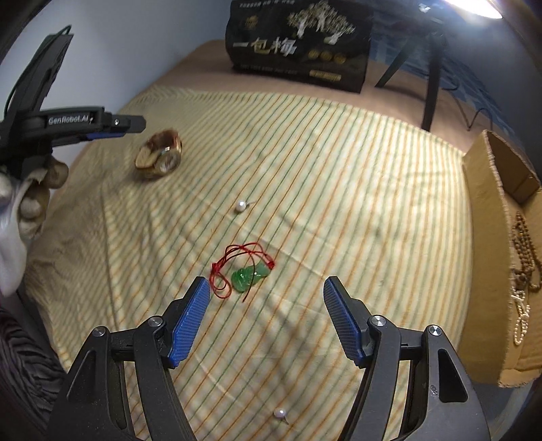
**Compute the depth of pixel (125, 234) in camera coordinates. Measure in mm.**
roughly 176 mm

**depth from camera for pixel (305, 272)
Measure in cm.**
roughly 14.2 cm

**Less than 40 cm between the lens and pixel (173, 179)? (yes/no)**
yes

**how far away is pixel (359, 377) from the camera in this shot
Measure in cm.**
roughly 10.4 cm

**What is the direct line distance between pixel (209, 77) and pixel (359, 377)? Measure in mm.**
roughly 446 mm

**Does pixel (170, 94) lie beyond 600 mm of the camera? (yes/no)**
no

